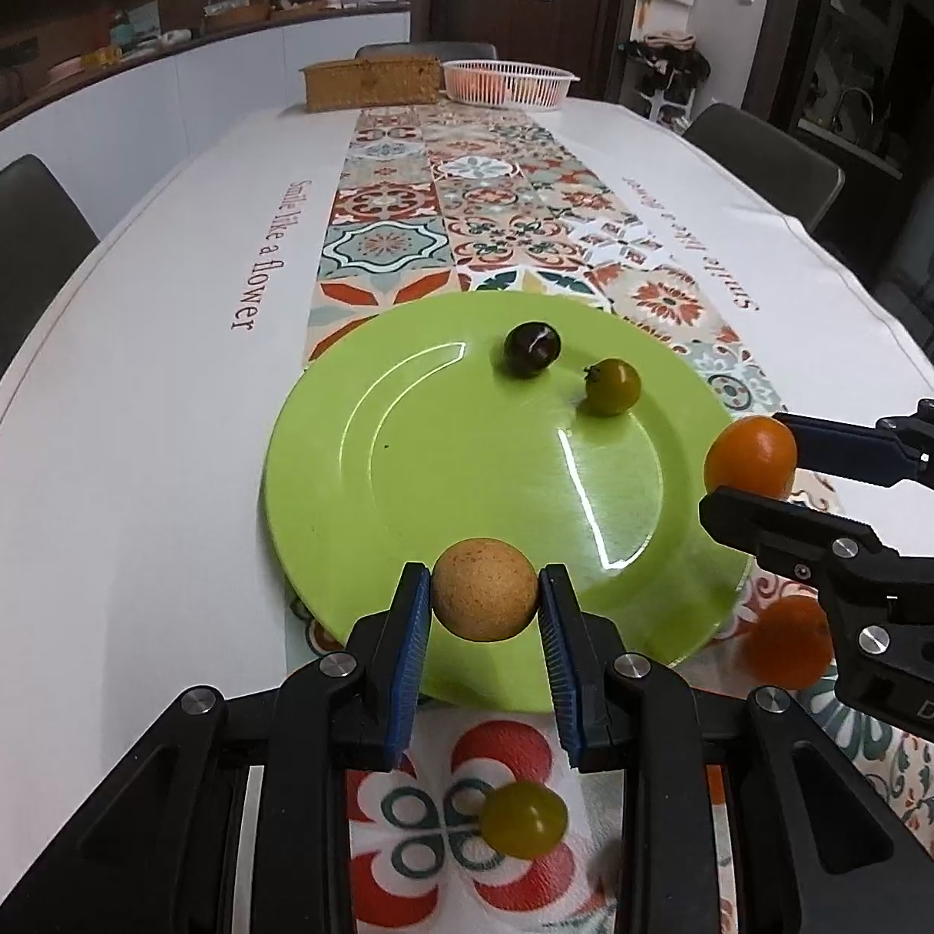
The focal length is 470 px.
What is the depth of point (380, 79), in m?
0.652
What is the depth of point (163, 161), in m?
1.082
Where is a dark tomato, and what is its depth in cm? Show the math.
Pixel: (532, 349)
Opposite edges: (504, 365), (556, 331)
Span in the image = √((556 - 504)² + (365 - 331)²) = 62 px
Physical span ≈ 3.2 cm
Distance = focal length · physical span / span in the image = 470 · 3.2 / 62 = 24.3 cm
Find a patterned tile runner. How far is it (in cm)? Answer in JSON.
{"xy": [490, 190], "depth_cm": 42.0}
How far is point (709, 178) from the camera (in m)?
0.558
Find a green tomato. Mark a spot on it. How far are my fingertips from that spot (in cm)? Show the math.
Where the fingertips would meet: pixel (483, 580), depth ≈ 13.1 cm
Green tomato: pixel (613, 387), depth ≈ 22.1 cm
Forward = object depth - fingertip depth = 22.1 - 13.1 = 9.0 cm
Right of the fingertips ≈ 6.3 cm
Down from the fingertips ≈ -6.8 cm
Total distance = √(forward² + right² + down²) = √(9.0² + 6.3² + (-6.8)²) = 12.9 cm
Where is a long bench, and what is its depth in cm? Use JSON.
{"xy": [106, 412], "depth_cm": 22.5}
